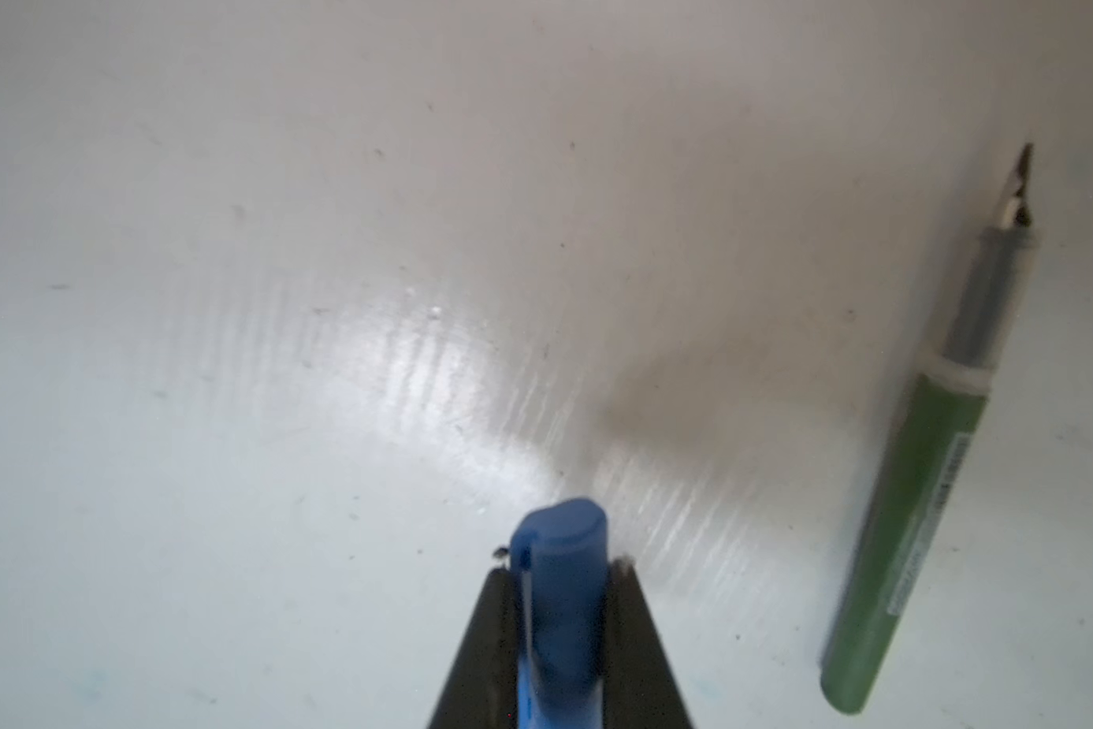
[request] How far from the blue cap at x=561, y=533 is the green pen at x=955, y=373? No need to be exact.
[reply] The Euclidean distance from the green pen at x=955, y=373 to the blue cap at x=561, y=533 measures 84 mm.
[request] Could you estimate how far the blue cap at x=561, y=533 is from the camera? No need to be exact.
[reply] The distance between the camera and the blue cap at x=561, y=533 comes out to 82 mm.
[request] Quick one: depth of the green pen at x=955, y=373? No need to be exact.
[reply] The z-distance from the camera to the green pen at x=955, y=373 is 105 mm.
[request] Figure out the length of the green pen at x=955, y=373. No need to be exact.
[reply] In real life, the green pen at x=955, y=373 is about 120 mm long.
